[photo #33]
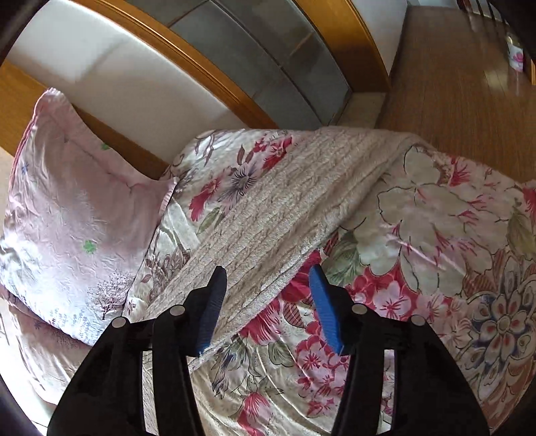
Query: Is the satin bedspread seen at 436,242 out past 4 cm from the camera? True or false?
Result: True.
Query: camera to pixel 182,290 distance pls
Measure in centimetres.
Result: 21.0
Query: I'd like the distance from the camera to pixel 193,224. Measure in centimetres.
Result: 24.5
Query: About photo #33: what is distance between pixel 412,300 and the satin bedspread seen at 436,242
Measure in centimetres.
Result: 3.5
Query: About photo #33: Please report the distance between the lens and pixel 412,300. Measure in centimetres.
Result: 8.5
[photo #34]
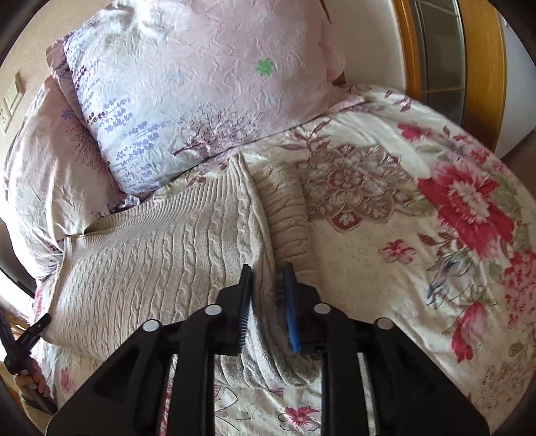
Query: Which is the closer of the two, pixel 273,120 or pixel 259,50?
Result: pixel 259,50
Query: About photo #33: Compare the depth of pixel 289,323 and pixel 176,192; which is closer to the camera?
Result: pixel 289,323
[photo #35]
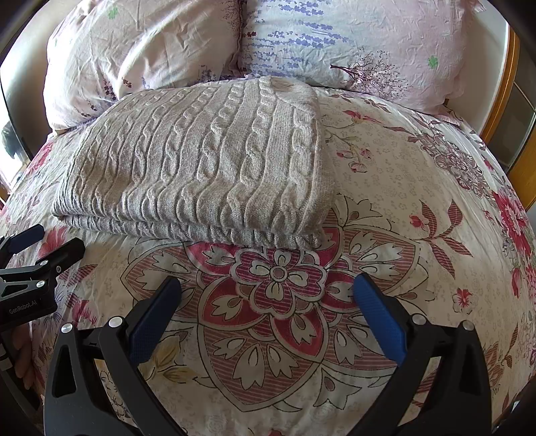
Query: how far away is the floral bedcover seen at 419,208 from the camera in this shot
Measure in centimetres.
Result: 14.1
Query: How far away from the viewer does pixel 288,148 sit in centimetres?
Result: 11.1
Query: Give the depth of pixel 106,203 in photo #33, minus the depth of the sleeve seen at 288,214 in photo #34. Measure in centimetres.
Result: 9.9
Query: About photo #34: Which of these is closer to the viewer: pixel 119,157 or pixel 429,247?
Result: pixel 429,247
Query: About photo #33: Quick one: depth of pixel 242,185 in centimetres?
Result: 22.3
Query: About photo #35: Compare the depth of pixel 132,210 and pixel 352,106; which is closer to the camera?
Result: pixel 132,210
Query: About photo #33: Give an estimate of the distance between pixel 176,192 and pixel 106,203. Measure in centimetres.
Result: 12.9
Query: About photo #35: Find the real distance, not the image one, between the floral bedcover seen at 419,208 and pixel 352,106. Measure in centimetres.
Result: 18.1
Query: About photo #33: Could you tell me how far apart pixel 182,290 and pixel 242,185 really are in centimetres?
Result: 13.8
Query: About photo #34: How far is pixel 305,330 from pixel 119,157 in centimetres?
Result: 34.0
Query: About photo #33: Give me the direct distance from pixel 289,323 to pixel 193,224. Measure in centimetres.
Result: 17.1
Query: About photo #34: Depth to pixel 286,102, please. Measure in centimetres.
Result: 24.7
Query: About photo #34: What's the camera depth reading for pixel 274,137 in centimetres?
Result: 28.9
